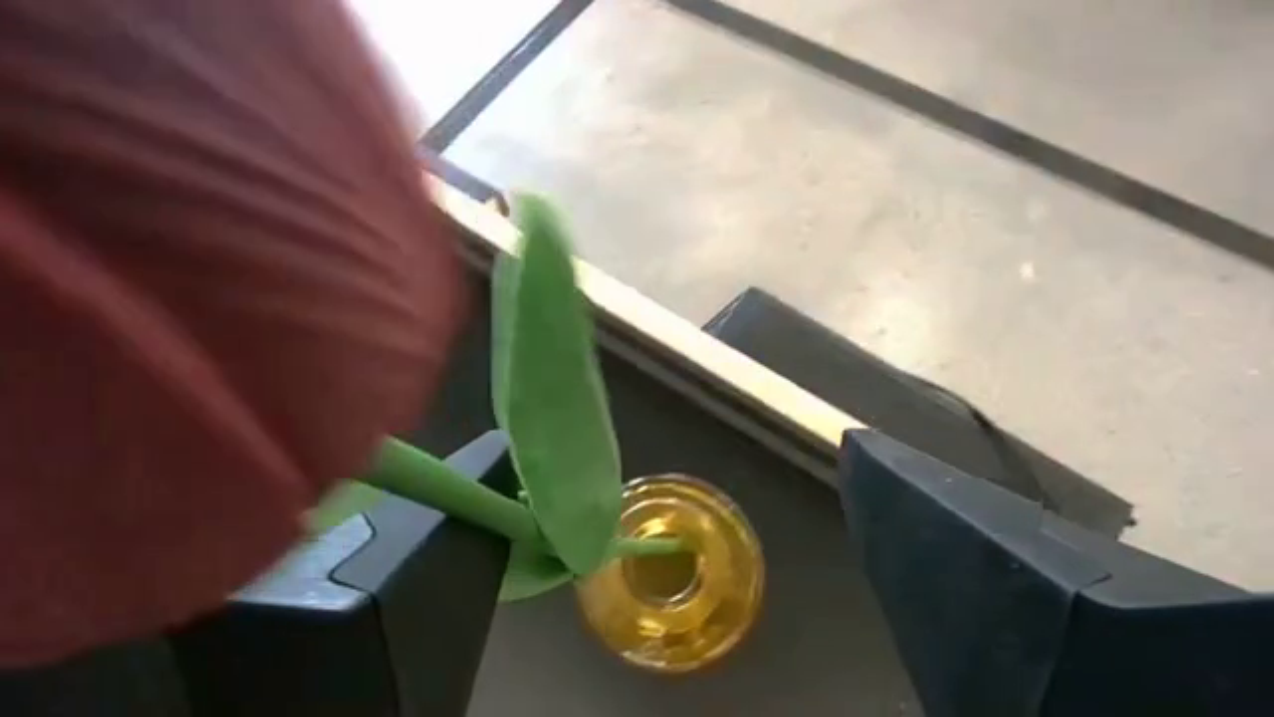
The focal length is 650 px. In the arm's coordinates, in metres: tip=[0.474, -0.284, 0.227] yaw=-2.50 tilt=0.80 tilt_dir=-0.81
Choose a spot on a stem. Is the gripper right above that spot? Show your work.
Stem: at (409, 475)
Going straight down, the gripper lands at: (710, 569)
Error right in the picture ≈ -0.032 m
Error up in the picture ≈ -0.011 m (as if seen from straight overhead; perspective puts the point's pixel above the landing spot)
Picture right, in the arm's axes = (cos(yaw), sin(yaw)) = (cos(-2.50), sin(-2.50)) = (-0.801, -0.598)
Picture up, in the arm's axes = (-sin(yaw), cos(yaw)) = (0.598, -0.801)
Move = error right * picture right + error up * picture up = -0.032 * (-0.801, -0.598) + (-0.011) * (0.598, -0.801) = (0.019, 0.028) m
Target = tip + move = (0.474, -0.284) + (0.019, 0.028) = (0.493, -0.256) m
Distance to move = sqrt(0.019^2 + 0.028^2) = 0.034 m
Lined up (within 0.02 m)? 0.034 >= 0.02, so no
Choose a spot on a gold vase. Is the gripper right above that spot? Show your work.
Gold vase: at (669, 606)
Going straight down, the gripper lands at: (710, 569)
Error right in the picture ≈ -0.015 m
Error up in the picture ≈ -0.012 m
Picture right, in the arm's axes = (cos(yaw), sin(yaw)) = (cos(-2.50), sin(-2.50)) = (-0.801, -0.598)
Picture up, in the arm's axes = (-sin(yaw), cos(yaw)) = (0.598, -0.801)
Move = error right * picture right + error up * picture up = -0.015 * (-0.801, -0.598) + (-0.012) * (0.598, -0.801) = (0.005, 0.019) m
Target = tip + move = (0.474, -0.284) + (0.005, 0.019) = (0.479, -0.265) m
Distance to move = sqrt(0.005^2 + 0.019^2) = 0.01965 m
Lined up (within 0.02 m)? 0.01965 < 0.02, so yes
